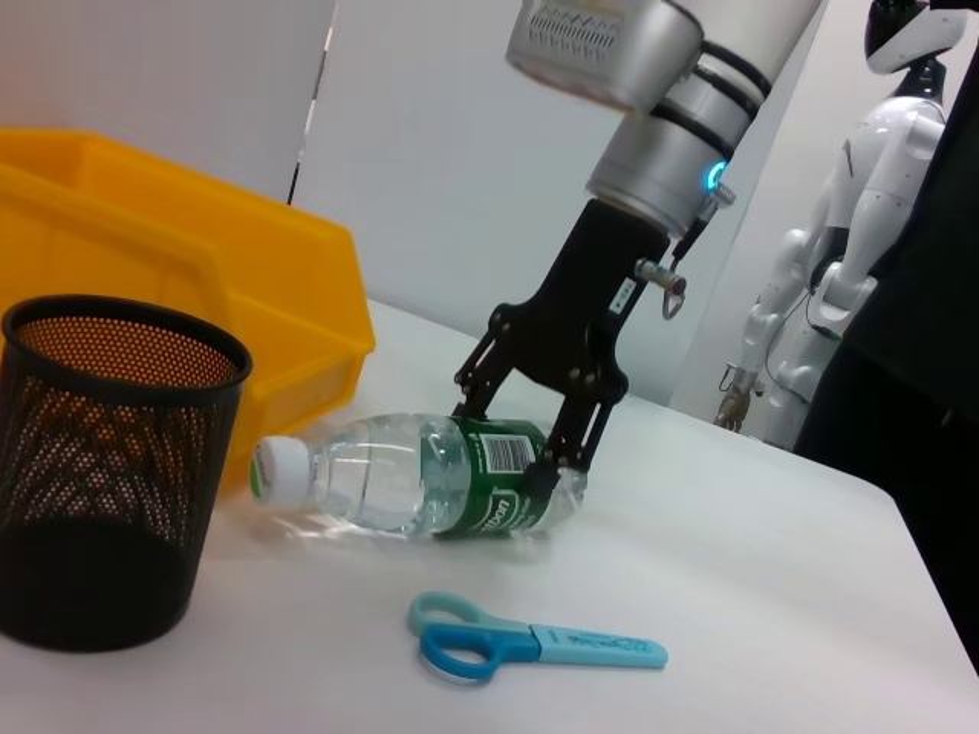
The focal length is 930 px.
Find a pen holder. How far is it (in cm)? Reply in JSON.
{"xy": [107, 461], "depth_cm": 30.6}
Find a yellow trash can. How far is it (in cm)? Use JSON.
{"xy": [185, 246], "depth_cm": 41.3}
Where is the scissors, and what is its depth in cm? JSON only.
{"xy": [528, 644], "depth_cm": 39.9}
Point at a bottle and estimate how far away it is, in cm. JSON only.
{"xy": [384, 476], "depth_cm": 43.5}
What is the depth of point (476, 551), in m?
0.481
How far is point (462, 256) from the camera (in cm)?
87.7
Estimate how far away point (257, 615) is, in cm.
37.7
